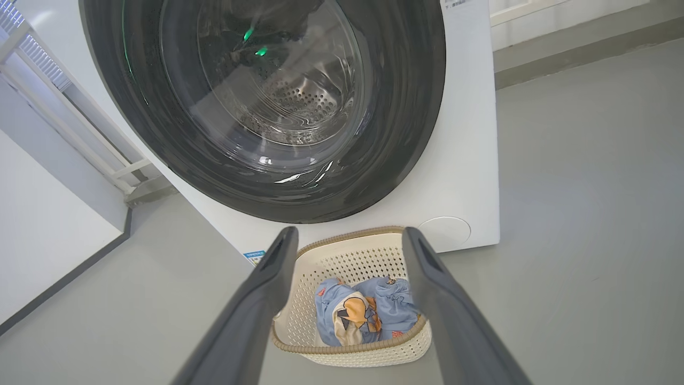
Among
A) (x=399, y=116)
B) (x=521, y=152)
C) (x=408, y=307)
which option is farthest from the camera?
(x=521, y=152)

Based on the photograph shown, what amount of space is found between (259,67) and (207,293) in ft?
2.125

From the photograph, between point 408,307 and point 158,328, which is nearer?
point 408,307

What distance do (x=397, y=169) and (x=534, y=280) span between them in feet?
1.048

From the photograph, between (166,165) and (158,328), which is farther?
(158,328)

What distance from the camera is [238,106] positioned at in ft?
1.436

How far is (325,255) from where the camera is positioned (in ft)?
1.827

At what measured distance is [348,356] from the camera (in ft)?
1.233

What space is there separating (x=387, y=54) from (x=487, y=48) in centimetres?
12.0

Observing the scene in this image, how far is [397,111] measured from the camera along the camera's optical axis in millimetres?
328

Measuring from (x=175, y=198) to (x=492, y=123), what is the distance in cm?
159.6

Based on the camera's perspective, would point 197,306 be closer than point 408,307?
No

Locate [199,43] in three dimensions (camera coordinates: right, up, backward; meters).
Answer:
(-0.202, 0.208, -0.372)

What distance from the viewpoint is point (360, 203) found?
0.430 metres

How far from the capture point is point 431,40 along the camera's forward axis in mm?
264

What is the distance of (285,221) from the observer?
483 millimetres

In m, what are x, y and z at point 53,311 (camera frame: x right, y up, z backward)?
(-1.214, -0.512, -1.045)

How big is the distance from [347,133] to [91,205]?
4.457 ft

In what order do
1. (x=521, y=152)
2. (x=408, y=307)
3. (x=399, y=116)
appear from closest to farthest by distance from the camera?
(x=399, y=116)
(x=408, y=307)
(x=521, y=152)

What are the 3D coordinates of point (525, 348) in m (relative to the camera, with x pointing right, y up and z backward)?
(0.269, -0.234, -0.382)

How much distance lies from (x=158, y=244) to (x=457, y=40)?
126.7cm

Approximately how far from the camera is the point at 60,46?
1.165 ft

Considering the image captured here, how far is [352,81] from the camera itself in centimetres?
37.4
